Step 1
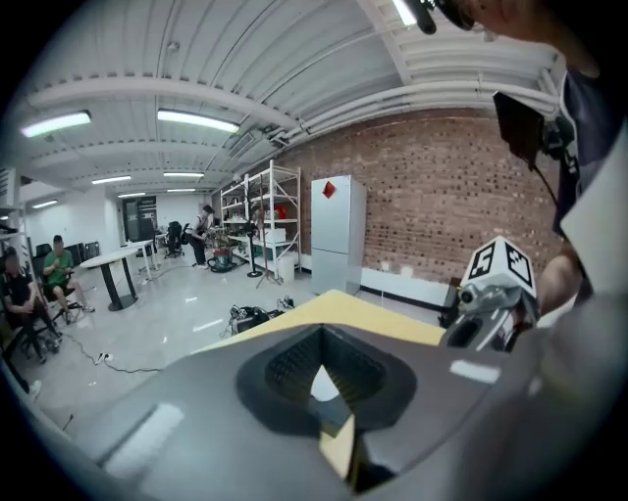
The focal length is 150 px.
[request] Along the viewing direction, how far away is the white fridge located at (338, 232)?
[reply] 162 centimetres
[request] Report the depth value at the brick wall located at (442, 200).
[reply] 133 centimetres
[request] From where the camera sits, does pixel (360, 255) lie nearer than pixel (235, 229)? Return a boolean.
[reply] true
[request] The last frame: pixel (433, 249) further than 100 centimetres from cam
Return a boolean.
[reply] true
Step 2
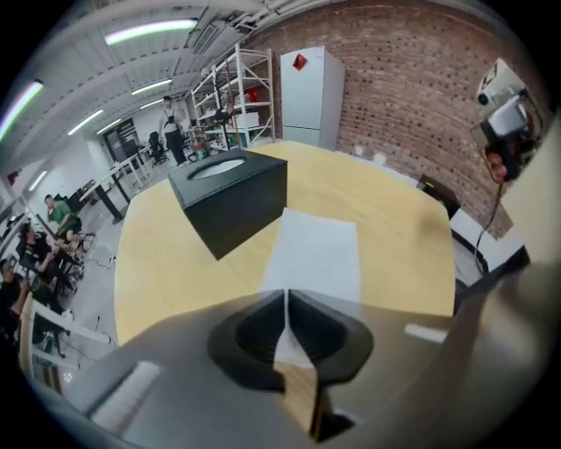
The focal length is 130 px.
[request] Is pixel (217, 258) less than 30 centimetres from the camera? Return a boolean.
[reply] true
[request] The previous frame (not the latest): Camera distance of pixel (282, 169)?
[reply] 225 centimetres
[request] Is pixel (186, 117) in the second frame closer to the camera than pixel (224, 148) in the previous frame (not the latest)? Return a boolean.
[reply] false
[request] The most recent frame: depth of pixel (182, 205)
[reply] 9 centimetres
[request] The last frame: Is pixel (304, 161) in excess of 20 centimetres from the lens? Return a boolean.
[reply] true
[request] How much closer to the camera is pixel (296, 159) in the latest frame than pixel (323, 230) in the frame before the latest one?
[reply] 138 centimetres
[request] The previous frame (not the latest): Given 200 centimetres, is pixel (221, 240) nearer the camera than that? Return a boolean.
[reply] false
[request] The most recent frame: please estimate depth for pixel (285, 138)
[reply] 151 centimetres
